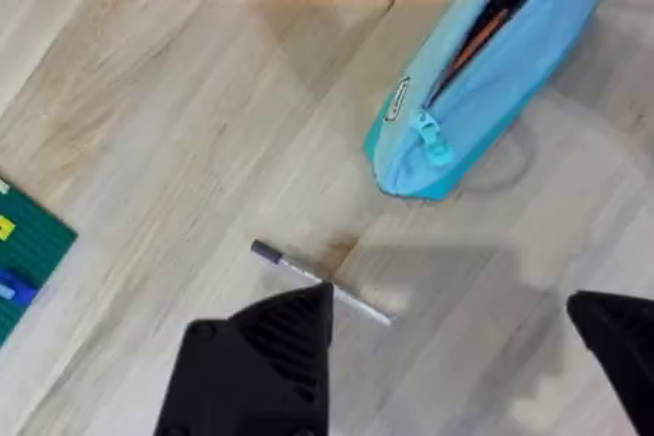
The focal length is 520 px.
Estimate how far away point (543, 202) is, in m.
0.405
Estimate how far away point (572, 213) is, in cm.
40.2
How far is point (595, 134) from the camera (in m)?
0.406
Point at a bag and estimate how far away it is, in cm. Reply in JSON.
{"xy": [499, 43], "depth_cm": 32.6}
